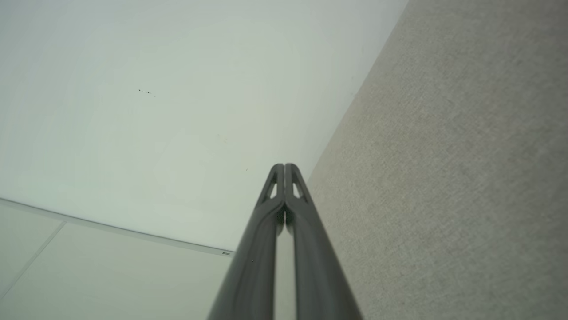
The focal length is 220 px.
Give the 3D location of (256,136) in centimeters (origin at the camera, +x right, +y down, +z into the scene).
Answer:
(-8.4, -6.6, 68.9)

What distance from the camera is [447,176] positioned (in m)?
0.169

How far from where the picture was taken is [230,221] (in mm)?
949

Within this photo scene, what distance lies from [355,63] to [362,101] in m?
0.235

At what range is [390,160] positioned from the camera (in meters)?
0.243

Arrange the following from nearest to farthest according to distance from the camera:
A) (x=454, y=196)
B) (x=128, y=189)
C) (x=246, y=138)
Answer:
(x=454, y=196), (x=246, y=138), (x=128, y=189)

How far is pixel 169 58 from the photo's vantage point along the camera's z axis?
0.572 meters

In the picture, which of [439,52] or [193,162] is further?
[193,162]

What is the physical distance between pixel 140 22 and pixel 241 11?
0.261 metres

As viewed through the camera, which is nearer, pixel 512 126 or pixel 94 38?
pixel 512 126

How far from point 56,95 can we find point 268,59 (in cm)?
69.7

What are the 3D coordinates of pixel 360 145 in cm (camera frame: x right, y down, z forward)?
(11.5, -1.8, 32.2)

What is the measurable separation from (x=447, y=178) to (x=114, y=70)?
79.2 centimetres

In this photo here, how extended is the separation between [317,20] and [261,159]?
0.434 meters

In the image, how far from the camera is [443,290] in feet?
0.499

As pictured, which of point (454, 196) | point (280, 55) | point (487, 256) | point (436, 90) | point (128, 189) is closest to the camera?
point (487, 256)

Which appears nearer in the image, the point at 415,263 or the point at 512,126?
the point at 512,126

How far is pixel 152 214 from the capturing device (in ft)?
3.125

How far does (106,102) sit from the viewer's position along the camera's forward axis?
25.88 inches

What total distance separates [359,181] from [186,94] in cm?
55.5

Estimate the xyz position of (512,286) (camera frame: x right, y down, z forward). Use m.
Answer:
(0.132, 0.075, 0.115)

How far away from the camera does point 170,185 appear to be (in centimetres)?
84.4

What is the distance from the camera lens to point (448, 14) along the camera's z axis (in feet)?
0.699
